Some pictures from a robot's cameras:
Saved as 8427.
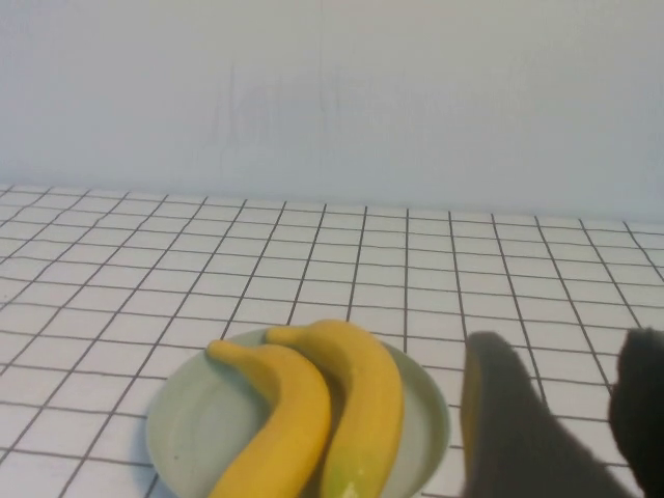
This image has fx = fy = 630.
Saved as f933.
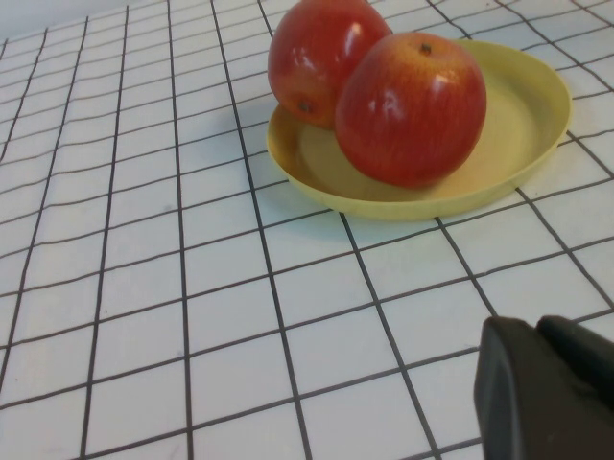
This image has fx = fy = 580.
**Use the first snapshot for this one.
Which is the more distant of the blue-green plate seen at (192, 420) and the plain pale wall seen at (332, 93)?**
the plain pale wall

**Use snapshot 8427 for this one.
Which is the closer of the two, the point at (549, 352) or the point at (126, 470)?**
The point at (126, 470) is closer to the camera.

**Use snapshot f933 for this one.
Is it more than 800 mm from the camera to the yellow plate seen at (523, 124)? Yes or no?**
No

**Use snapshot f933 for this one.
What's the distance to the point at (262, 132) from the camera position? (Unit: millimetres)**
Close to 417 mm.

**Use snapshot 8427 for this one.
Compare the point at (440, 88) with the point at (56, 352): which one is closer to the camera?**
That would be the point at (56, 352).

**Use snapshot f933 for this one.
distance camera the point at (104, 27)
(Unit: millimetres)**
The depth is 630 mm.

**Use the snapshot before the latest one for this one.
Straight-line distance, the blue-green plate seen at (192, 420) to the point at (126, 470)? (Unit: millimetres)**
Somewhere around 52 mm.

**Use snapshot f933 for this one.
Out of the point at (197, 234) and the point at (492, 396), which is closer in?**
The point at (492, 396) is closer to the camera.

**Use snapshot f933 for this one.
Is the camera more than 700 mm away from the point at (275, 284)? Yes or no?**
No

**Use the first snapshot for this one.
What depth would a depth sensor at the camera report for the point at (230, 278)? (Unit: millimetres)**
It's 619 mm away.

